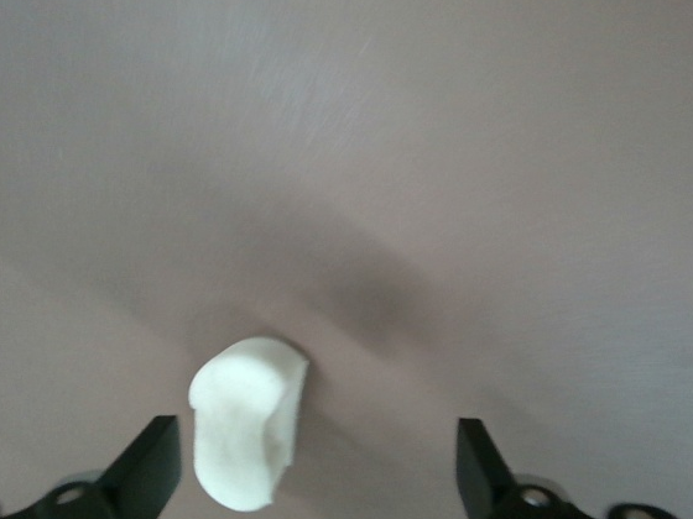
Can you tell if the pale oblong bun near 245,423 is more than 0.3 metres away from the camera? No.
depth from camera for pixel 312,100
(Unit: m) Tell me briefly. Its depth is about 0.191 metres.
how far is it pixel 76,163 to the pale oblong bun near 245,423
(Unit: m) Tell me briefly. It's about 0.135 metres.
